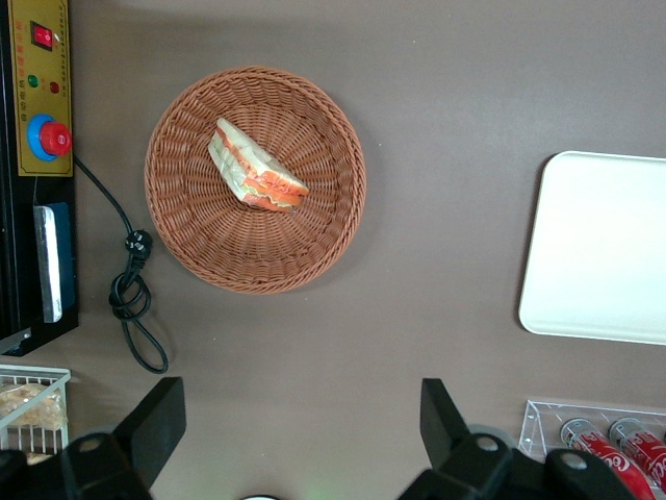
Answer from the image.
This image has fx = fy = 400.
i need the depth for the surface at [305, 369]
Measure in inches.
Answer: 24.8 in.
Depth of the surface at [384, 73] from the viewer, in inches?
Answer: 21.4 in.
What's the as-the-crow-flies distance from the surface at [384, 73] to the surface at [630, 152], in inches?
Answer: 14.0 in.
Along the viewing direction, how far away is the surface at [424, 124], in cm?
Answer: 55.5 cm.
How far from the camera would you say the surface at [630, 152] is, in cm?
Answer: 55.1 cm.
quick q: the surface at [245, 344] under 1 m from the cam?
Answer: Yes.
